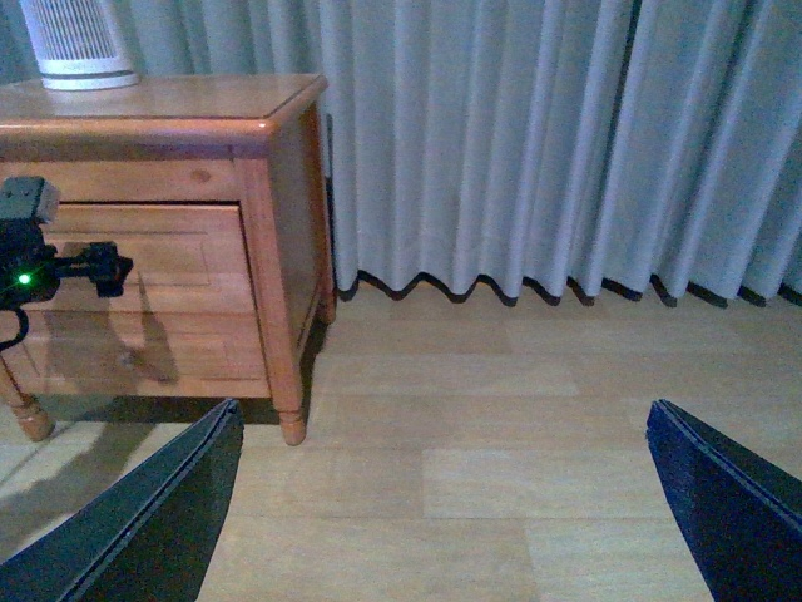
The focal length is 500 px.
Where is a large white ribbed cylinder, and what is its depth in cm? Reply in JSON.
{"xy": [77, 44], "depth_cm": 68.1}
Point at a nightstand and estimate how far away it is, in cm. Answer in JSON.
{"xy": [271, 187], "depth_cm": 56.3}
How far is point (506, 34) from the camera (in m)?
0.904
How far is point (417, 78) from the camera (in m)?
0.945
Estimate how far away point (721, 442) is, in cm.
8.5
